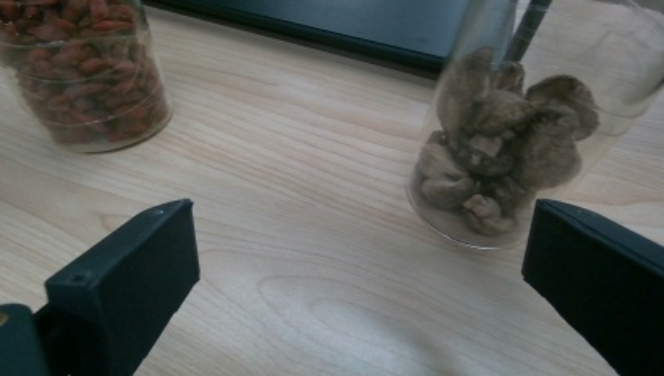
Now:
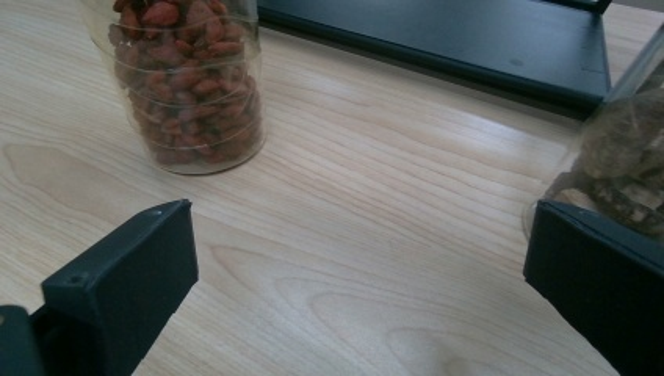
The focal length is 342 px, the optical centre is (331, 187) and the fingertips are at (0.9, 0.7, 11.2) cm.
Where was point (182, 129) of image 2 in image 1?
[70, 106]
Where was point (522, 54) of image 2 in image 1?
[430, 33]
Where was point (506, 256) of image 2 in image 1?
[385, 210]
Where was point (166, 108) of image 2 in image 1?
[50, 85]
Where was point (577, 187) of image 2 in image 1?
[438, 142]
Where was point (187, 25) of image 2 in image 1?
[70, 5]
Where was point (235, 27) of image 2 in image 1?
[123, 7]
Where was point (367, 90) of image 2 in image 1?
[278, 70]
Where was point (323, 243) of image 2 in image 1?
[212, 207]
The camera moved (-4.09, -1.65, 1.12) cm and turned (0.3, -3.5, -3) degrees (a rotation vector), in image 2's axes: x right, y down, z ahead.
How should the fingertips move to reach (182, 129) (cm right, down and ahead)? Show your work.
Match in image 1: (70, 106)
Lens distortion: small
Corrected for the turn = (70, 106) rotated by (-0.3, 3.5, 3) degrees = (106, 99)
Shift in x = 106 - 182 = -76 px
Pixels from centre = 106 - 331 = -225 px
Depth = (focal length * move right - pixels from centre * move ahead) / shift = (342 * (-4.09) - (-225) * 1.12) / (-76) = (-1398.78 - (-252)) / (-76) = -1146.78 / (-76) = 15.1 cm
Right of the camera = (x - centre x) * depth / focal length = (182 - 331) * 15.1 / 342 = -6.6 cm
Down from the camera = (y - centre y) * depth / focal length = (129 - 187) * 15.1 / 342 = -2.6 cm
Offset = (right, down, depth) - fingertips = (-6.6, -2.6, 15.1) - (0.9, 0.7, 11.2) = (-7.5, -3.3, 3.9) cm
Is that point where the fingertips would close? no
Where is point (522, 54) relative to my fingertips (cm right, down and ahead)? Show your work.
Match in image 1: (430, 33)
Lens distortion: small
Corrected for the turn = (430, 33) rotated by (-0.3, 3.5, 3) degrees = (461, 38)
Shift in x = 461 - 522 = -61 px
Pixels from centre = 461 - 331 = 130 px
Depth = (focal length * move right - pixels from centre * move ahead) / shift = (342 * (-4.09) - 130 * 1.12) / (-61) = (-1398.78 - 145.6) / (-61) = -1544.38 / (-61) = 25.3 cm
Right of the camera ≈ 14.3 cm
Down from the camera ≈ -10.0 cm
Offset = (right, down, depth) - fingertips = (14.3, -10.0, 25.3) - (0.9, 0.7, 11.2) = (13.4, -10.7, 14.1) cm
Is that point where the fingertips would close? no
